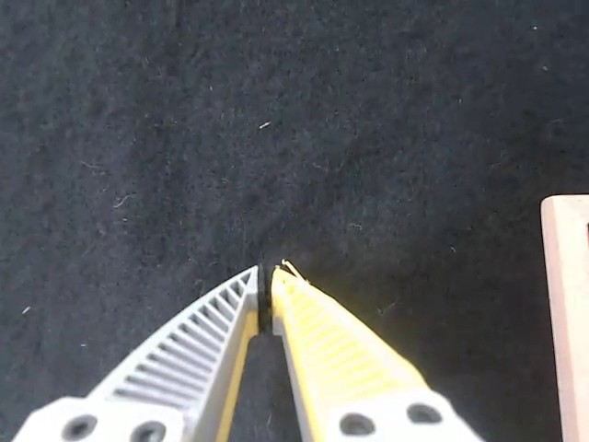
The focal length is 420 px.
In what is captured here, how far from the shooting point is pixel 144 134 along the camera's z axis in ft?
0.535

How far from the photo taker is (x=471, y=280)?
0.144 meters

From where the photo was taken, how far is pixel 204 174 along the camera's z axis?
15.8 cm

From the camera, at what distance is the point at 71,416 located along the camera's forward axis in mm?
71

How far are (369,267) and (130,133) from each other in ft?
0.342

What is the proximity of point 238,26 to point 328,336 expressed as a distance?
0.424 feet

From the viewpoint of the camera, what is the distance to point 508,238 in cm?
14.5

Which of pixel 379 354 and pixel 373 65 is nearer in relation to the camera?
pixel 379 354

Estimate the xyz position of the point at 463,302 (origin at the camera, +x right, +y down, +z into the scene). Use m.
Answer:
(0.061, 0.029, 0.143)

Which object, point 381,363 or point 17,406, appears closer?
point 381,363

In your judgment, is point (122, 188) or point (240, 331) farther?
point (122, 188)

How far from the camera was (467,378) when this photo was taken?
13.8cm

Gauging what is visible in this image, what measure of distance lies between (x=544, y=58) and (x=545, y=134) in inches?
1.20

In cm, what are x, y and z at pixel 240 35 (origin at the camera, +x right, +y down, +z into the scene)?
(-1.8, -7.2, 16.8)

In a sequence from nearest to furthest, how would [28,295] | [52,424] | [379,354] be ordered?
[52,424], [379,354], [28,295]

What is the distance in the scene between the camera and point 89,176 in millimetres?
162

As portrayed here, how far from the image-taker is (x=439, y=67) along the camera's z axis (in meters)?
0.159

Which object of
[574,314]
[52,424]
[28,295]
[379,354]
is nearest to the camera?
[52,424]

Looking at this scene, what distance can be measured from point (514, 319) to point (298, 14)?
0.452 ft

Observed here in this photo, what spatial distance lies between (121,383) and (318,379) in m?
0.039

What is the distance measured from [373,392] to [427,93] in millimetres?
117

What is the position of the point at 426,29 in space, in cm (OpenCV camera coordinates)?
(5.5, -7.2, 16.3)

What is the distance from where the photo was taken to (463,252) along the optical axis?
14.6cm
